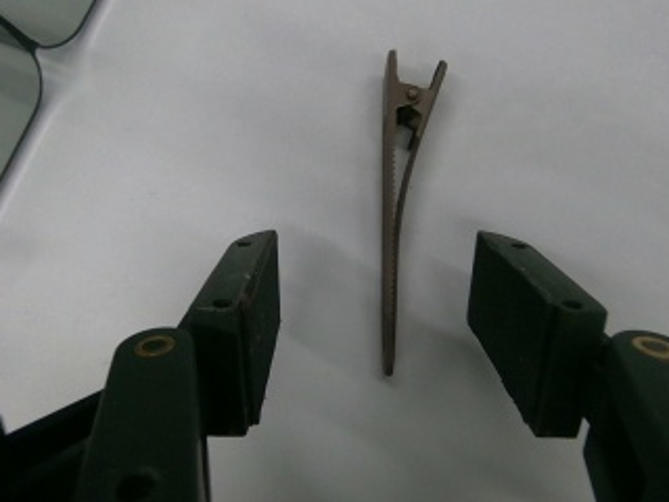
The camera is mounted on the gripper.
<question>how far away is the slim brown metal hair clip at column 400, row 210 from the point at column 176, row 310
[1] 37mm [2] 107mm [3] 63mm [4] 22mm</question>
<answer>3</answer>
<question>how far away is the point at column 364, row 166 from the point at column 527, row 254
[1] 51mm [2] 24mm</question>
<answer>1</answer>
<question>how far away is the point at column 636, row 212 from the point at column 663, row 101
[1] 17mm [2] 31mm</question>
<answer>2</answer>
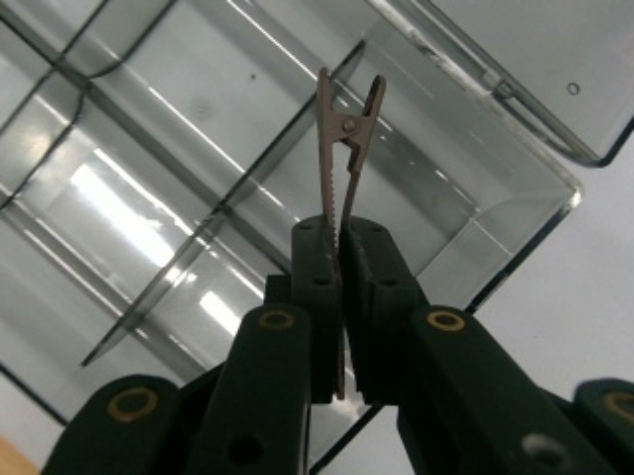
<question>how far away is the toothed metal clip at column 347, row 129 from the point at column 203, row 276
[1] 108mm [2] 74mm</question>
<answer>2</answer>
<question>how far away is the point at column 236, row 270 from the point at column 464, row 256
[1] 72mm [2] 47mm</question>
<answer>1</answer>
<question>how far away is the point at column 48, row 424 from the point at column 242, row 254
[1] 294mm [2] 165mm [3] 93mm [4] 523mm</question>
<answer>3</answer>
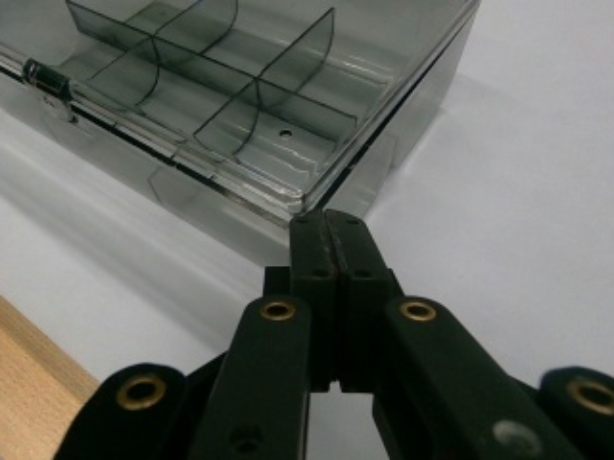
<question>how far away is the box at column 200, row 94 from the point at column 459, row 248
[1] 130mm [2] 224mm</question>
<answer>1</answer>
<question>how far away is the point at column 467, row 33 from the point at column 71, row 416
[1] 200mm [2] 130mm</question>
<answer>1</answer>
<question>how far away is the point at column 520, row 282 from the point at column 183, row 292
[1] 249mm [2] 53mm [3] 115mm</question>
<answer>3</answer>
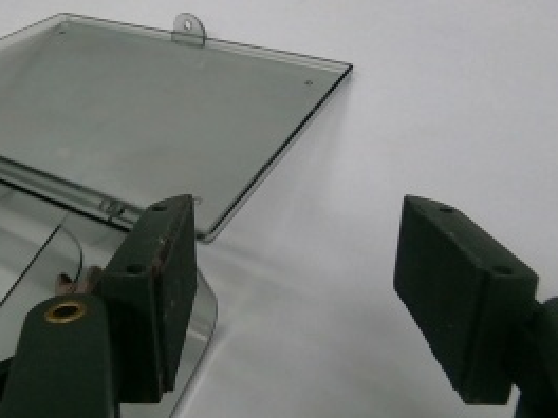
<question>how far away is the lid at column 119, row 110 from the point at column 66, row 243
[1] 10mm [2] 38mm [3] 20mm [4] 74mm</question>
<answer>4</answer>
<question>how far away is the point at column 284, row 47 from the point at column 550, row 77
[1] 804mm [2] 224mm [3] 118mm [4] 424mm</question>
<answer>3</answer>
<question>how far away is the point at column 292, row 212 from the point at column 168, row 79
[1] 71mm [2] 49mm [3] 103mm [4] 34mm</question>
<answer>3</answer>
